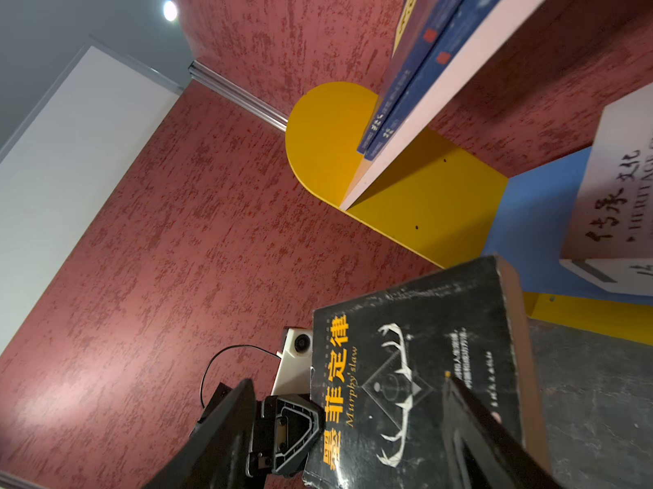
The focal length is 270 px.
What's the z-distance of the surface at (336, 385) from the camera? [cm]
~25.9 cm
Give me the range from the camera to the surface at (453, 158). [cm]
~47.8 cm
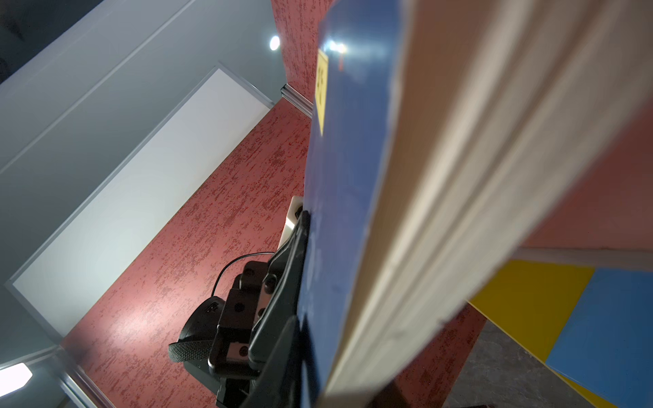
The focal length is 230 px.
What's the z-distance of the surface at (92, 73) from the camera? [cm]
~120.2 cm
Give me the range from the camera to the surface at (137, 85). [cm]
~138.9 cm
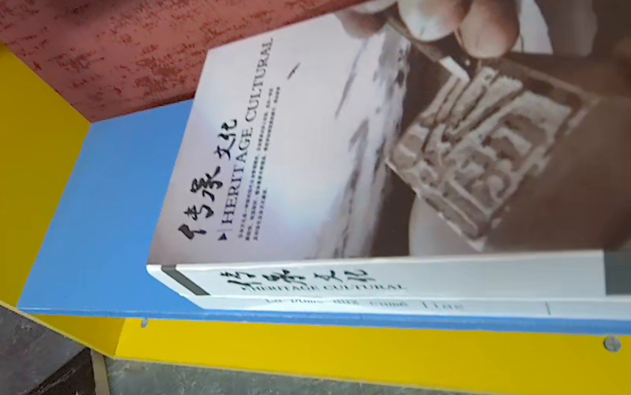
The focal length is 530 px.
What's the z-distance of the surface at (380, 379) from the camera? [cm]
~44.2 cm
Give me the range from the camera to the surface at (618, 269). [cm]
~22.8 cm
